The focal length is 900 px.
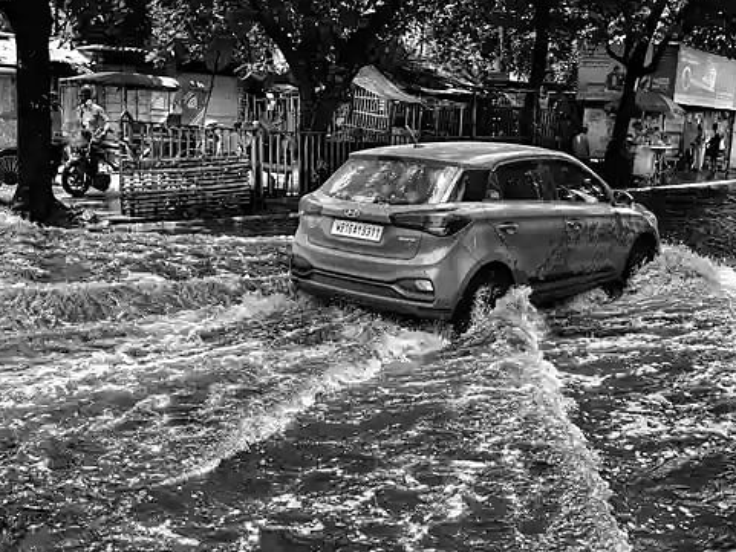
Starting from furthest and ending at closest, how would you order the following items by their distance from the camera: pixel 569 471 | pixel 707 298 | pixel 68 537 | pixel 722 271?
pixel 722 271, pixel 707 298, pixel 569 471, pixel 68 537

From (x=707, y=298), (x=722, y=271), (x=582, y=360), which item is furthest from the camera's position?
(x=722, y=271)

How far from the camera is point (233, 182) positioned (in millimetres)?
15470

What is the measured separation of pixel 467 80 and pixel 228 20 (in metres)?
11.9

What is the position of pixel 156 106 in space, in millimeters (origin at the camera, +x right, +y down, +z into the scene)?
(-5279, -4257, 22854)

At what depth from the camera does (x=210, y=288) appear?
9.19m

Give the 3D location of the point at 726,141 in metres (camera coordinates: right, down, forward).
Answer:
(13.94, -5.25, 34.29)

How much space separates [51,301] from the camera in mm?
8331

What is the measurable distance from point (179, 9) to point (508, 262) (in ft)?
46.6

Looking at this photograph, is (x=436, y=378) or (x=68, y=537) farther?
(x=436, y=378)

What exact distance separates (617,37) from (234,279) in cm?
1959

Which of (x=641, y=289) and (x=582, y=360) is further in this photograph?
(x=641, y=289)

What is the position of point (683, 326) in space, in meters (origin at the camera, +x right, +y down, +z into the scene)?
(2.92, 0.47, 8.19)

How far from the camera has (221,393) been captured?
589 centimetres

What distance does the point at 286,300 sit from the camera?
829 cm

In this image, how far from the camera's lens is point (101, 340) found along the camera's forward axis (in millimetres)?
7073

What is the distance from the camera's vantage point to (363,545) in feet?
13.2

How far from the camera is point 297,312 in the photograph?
7931 mm

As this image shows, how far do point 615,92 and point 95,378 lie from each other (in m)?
23.6

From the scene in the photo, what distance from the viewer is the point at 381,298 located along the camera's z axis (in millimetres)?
7310

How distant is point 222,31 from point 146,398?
14194mm

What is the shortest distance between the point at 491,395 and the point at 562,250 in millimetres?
2678

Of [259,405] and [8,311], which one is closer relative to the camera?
[259,405]
